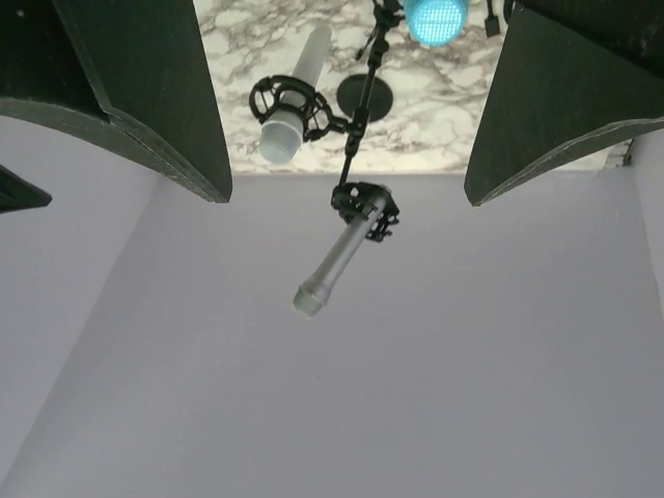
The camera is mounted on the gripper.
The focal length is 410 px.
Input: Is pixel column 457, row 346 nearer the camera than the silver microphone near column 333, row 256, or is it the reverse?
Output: silver microphone near column 333, row 256
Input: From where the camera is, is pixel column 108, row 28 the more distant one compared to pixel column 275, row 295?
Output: no
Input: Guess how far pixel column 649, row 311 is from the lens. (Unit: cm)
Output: 67.2
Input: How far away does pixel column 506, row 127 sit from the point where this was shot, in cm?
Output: 11.4
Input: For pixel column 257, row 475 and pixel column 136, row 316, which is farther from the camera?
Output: pixel column 136, row 316
